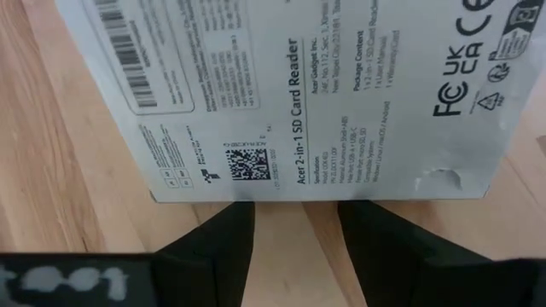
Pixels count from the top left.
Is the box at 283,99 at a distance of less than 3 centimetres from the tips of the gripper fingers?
no
